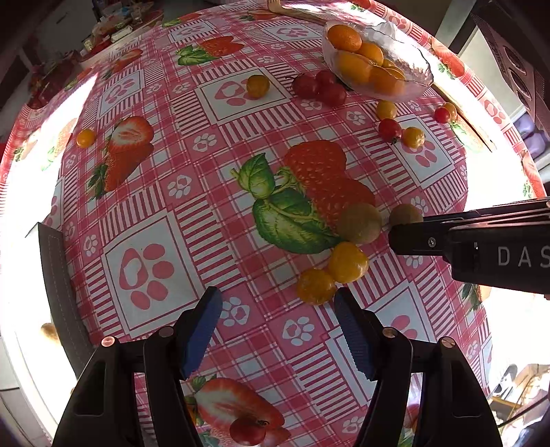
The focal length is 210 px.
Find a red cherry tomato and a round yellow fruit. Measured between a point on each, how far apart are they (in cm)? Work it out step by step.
Red cherry tomato: pixel (390, 131), depth ≈ 13.7 cm
Round yellow fruit: pixel (348, 263), depth ≈ 10.8 cm
Gap across the image ≈ 11.1 cm
Depth gap = 13.7 - 10.8 = 2.9 cm
Total distance = √(gap across the image² + depth gap²) = √(11.1² + 2.9²) = 11.5 cm
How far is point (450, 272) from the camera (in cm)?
12.8
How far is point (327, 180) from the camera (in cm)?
14.0
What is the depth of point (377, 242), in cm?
13.1
